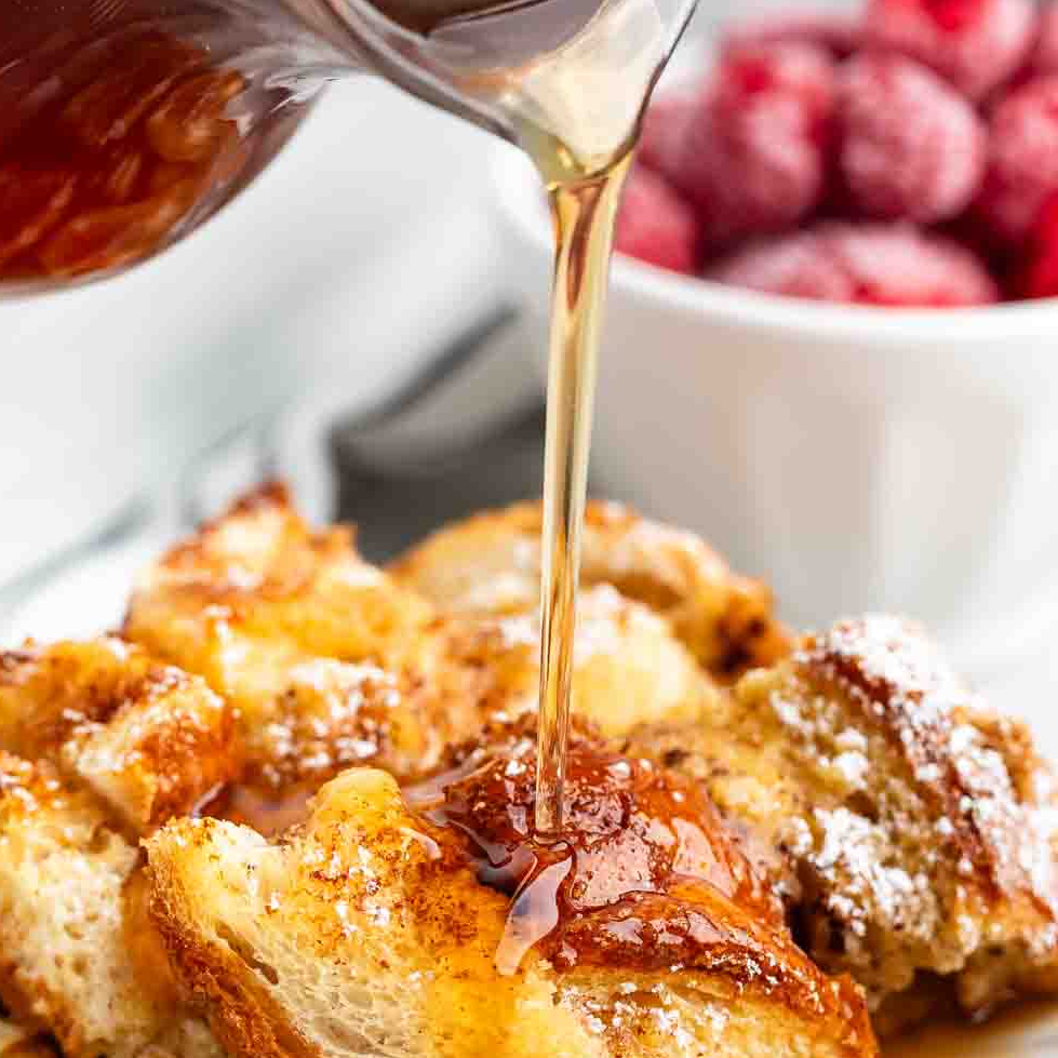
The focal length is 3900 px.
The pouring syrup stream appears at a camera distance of 17.4 inches.
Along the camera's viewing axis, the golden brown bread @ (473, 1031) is 17.3 inches out.
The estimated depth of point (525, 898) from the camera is 17.4 inches.
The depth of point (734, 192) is 25.4 inches.
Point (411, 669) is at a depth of 19.9 inches.
